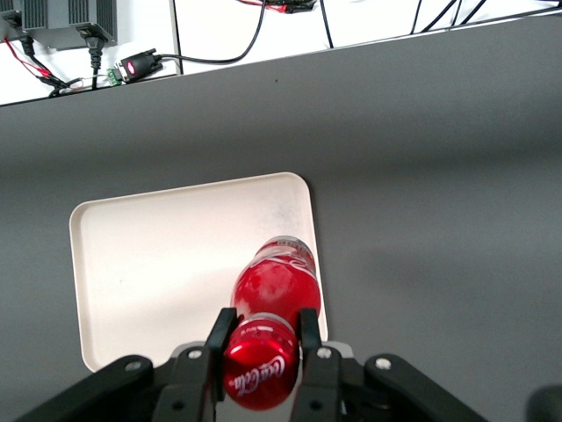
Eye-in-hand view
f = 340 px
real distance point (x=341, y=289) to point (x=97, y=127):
45.5 cm
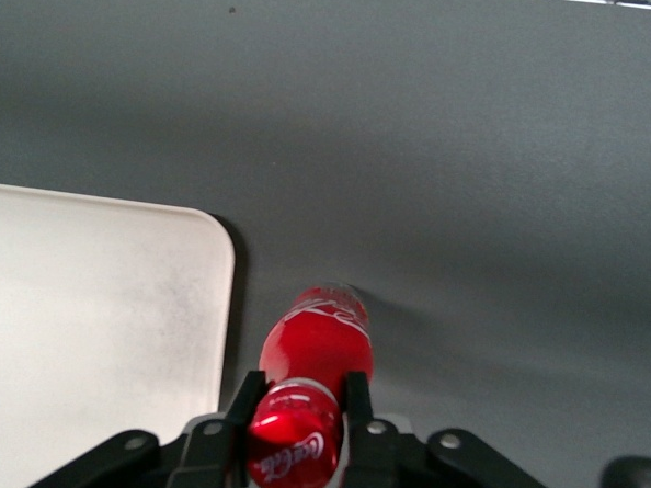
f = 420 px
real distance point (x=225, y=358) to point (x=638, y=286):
28.7 cm
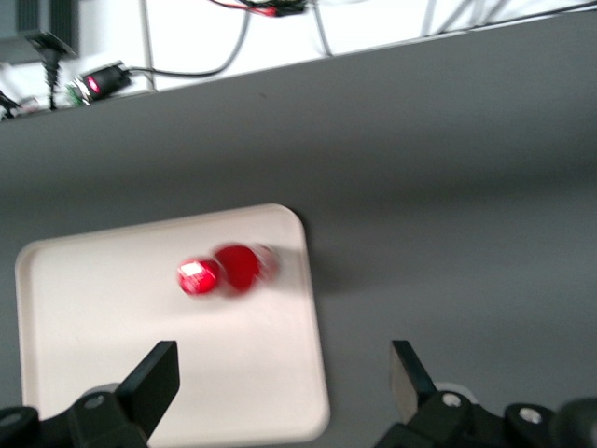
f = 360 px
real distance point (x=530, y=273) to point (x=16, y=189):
65.0 cm
